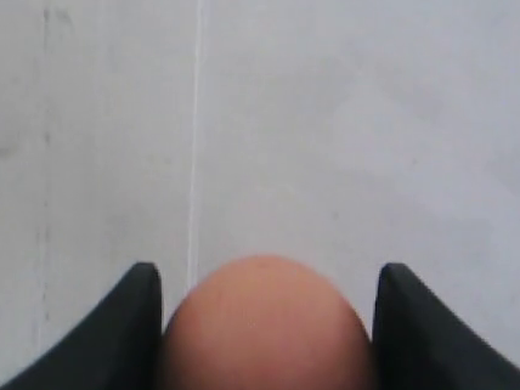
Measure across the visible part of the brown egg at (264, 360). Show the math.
Real size: about 3.5 cm
Endpoints: (159, 360), (373, 360)
Size in pixels = 373 - 159 = 214 px
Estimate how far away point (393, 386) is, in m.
0.105
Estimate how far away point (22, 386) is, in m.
0.076
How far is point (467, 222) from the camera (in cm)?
15.1
